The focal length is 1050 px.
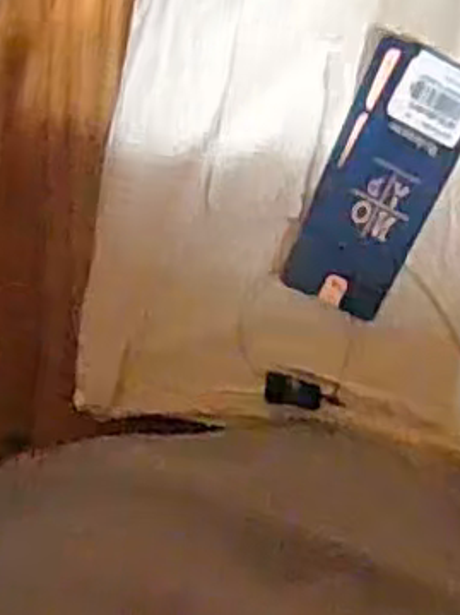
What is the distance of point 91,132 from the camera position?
1.628 feet

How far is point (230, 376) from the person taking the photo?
1.566 feet

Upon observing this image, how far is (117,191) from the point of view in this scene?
46.9 cm

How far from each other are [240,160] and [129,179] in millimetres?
50

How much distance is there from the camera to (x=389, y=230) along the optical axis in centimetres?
46.0

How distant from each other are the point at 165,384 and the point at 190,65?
0.142 m

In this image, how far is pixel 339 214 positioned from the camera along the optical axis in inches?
18.14

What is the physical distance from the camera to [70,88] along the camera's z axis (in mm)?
493

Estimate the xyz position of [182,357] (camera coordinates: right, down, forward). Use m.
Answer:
(-0.021, 0.021, 0.480)

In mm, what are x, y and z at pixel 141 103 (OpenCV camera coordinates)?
(-39, -89, 460)

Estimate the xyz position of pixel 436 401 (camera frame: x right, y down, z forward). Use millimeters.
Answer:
(92, 42, 470)

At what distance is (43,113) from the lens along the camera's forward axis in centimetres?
49.6

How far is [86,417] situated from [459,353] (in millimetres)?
171

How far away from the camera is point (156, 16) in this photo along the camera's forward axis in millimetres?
458

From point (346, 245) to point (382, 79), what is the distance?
7.5cm

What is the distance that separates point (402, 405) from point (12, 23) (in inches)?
9.88

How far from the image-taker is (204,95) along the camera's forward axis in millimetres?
457

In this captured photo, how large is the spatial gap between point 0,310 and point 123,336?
7.1cm
